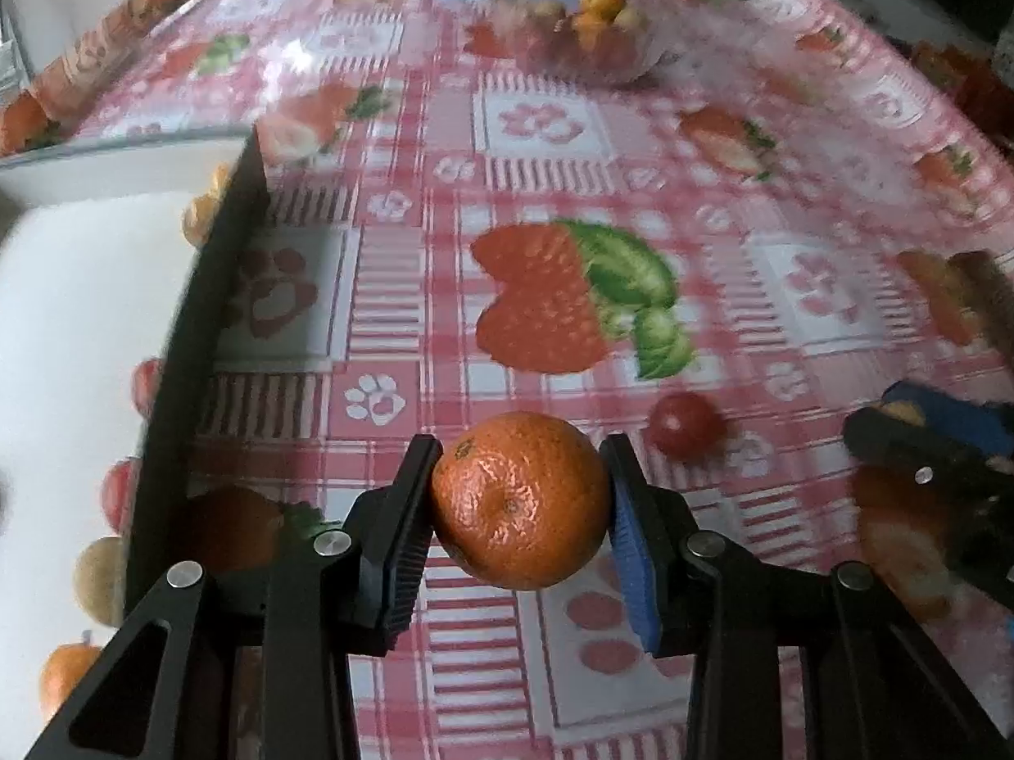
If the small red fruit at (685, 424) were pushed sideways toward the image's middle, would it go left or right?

left

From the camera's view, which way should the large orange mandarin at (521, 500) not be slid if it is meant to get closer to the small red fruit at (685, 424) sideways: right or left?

left

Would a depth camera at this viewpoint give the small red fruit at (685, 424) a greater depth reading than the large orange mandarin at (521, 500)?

yes

